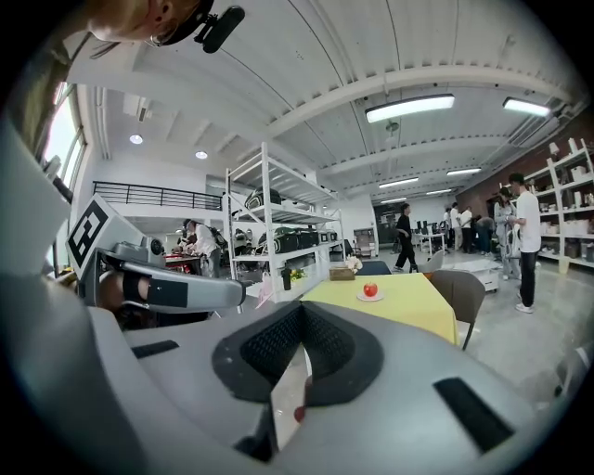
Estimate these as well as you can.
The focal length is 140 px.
[INFO] the apple camera depth: 0.70 m
[INFO] depth of pixel 419,253: 4.49 m
[INFO] pixel 345,134 compared to pixel 175,184, nearer: pixel 345,134
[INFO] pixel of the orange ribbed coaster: not in the image
